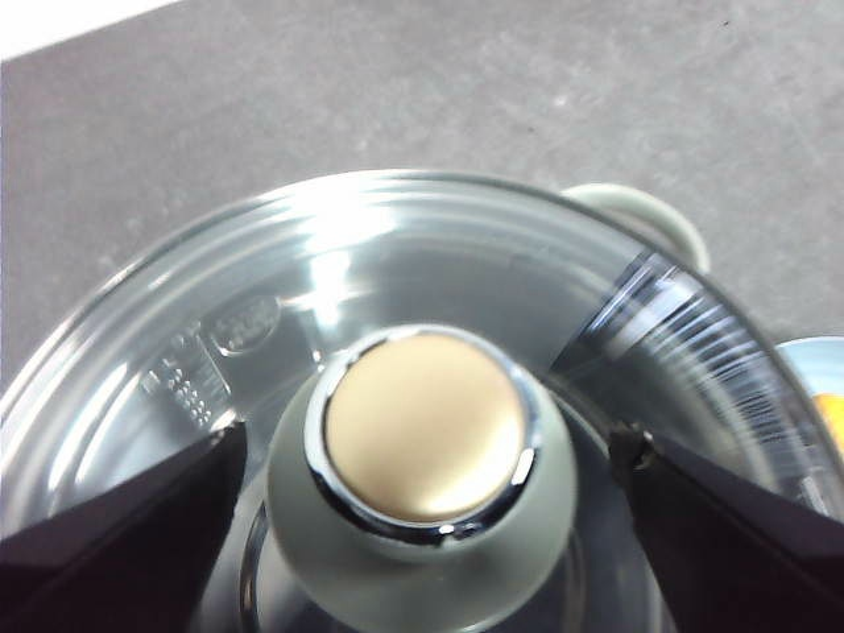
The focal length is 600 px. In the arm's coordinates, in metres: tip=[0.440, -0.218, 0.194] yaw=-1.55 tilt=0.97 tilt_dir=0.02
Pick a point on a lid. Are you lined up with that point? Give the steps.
Lid: pixel (206, 335)
Spot straight below the gripper: (431, 438)
Gap right in the image ≈ -0.075 m
Gap up in the image ≈ 0.057 m
Image right, in the arm's axes = (cos(yaw), sin(yaw)) = (cos(-1.55), sin(-1.55)) = (0.021, -1.000)
Image up, in the arm's axes = (-sin(yaw), cos(yaw)) = (1.000, 0.021)
Move = gap right * image right + gap up * image up = -0.075 * (0.021, -1.000) + 0.057 * (1.000, 0.021) = (0.055, 0.076) m
Target = tip + move = (0.440, -0.218) + (0.055, 0.076) = (0.495, -0.142) m
Length of the move = sqrt(0.055^2 + 0.076^2) = 0.094 m
Lined up (within 0.02 m)? 0.094 >= 0.02, so no
